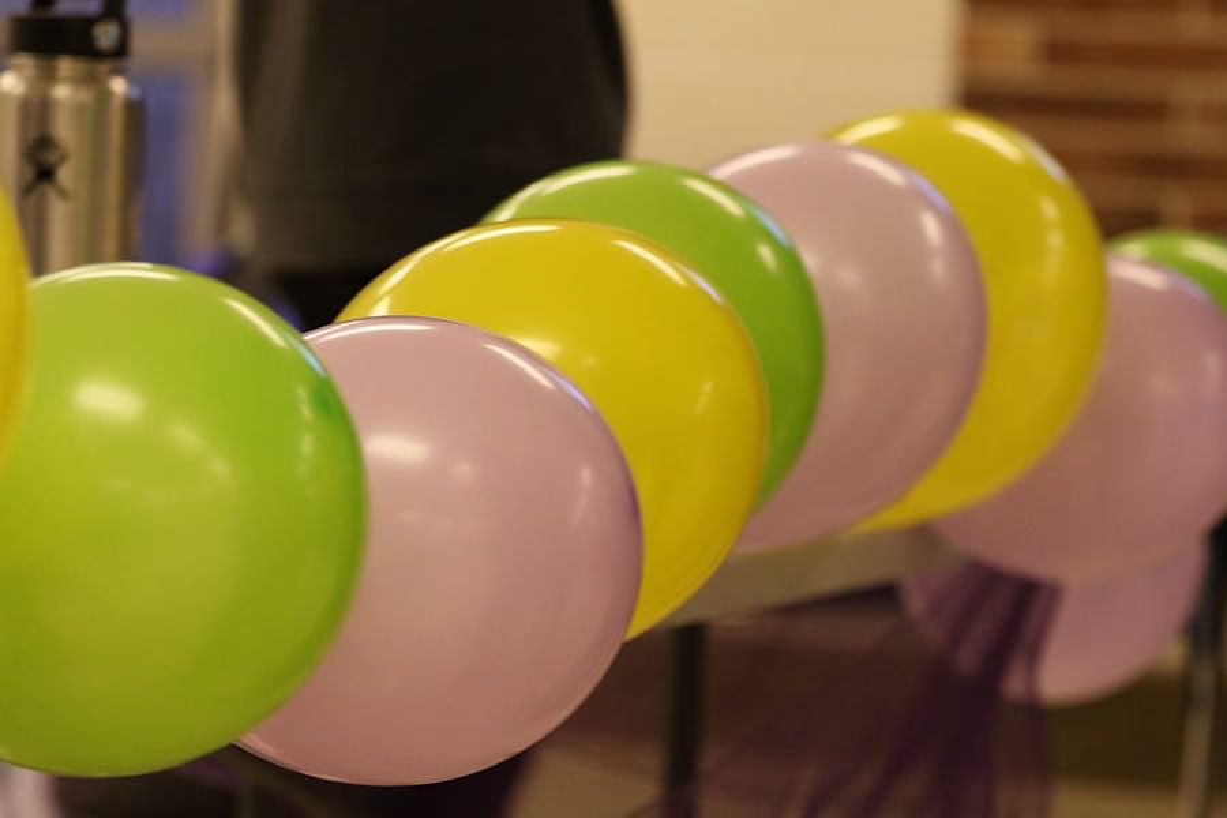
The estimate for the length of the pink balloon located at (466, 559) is 0.23 m.
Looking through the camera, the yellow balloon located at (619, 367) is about 1.61 m away.
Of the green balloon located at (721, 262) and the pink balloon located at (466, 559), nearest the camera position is the pink balloon.
